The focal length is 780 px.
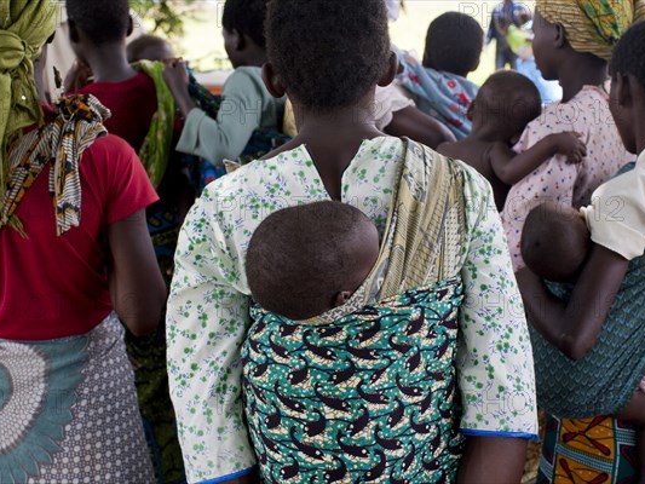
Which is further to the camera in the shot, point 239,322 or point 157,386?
point 157,386

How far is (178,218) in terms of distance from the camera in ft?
9.62

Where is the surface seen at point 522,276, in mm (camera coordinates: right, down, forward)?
(522, 90, 2031)

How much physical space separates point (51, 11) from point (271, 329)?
39.8 inches

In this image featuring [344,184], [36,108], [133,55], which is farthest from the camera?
[133,55]

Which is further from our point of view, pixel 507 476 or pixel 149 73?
pixel 149 73

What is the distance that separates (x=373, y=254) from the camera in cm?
123

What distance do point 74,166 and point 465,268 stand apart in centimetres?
94

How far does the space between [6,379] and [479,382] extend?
114 centimetres

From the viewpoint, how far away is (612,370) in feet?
6.37

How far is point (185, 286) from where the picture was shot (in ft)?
4.58

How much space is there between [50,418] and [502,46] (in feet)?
22.1

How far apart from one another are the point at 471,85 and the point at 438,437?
7.81ft

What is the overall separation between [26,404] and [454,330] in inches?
42.7

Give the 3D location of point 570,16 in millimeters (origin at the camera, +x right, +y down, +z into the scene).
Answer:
(826, -751, 2583)

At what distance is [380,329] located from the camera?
1.29 metres

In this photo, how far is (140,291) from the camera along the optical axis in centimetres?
195

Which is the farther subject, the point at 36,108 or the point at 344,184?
the point at 36,108

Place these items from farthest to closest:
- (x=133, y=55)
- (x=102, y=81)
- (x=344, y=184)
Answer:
(x=133, y=55) > (x=102, y=81) > (x=344, y=184)

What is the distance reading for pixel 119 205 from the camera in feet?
6.17

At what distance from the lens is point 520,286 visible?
2.01 metres

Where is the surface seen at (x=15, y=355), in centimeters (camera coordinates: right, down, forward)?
(-73, 27, 187)

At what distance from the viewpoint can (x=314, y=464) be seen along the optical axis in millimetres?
1351
